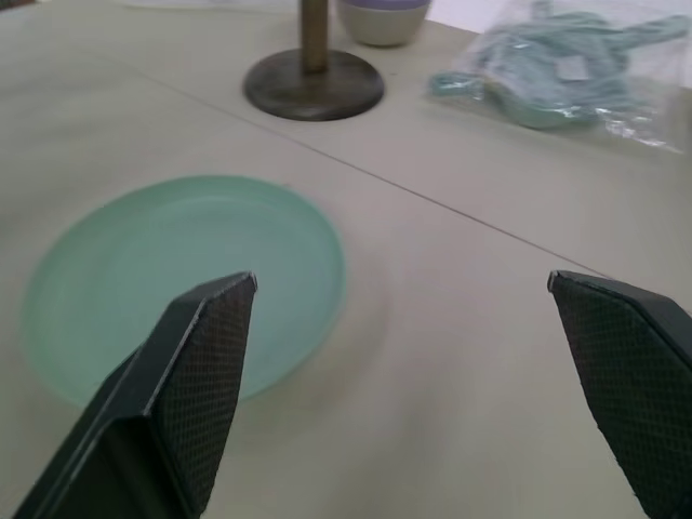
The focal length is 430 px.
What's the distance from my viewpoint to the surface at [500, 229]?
Approximately 13.1in
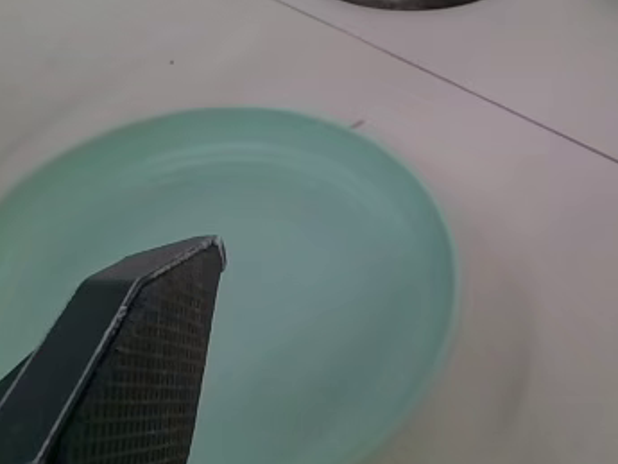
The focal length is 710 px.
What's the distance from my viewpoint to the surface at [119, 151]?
Approximately 12.5in
